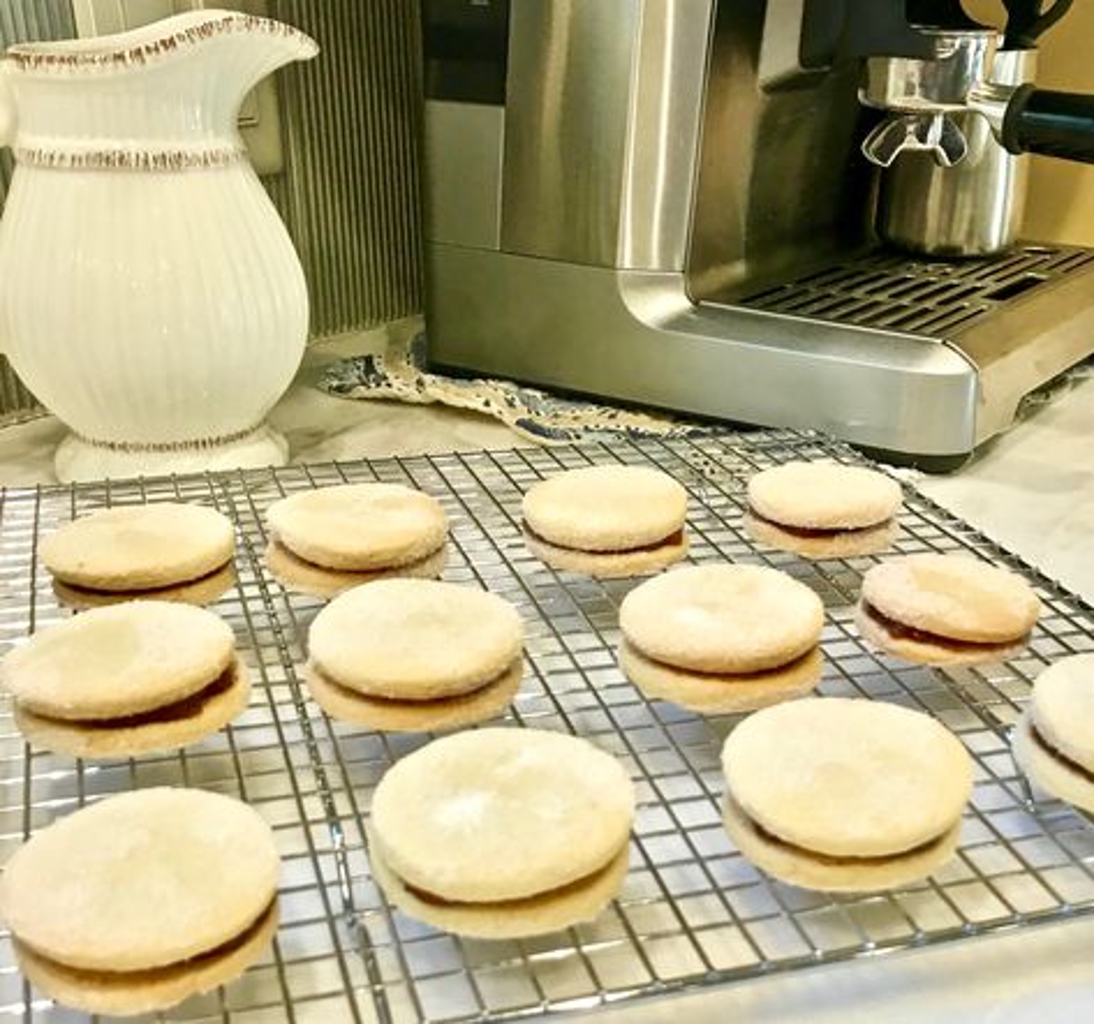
What's the grasp width for the sandwich cookie at 503,833 in millimetres?

around 56 mm

Estimate the distance that separates the sandwich cookie at 503,833 and the round sugar cookie at 146,981. Answer in millimetres.

around 81 mm

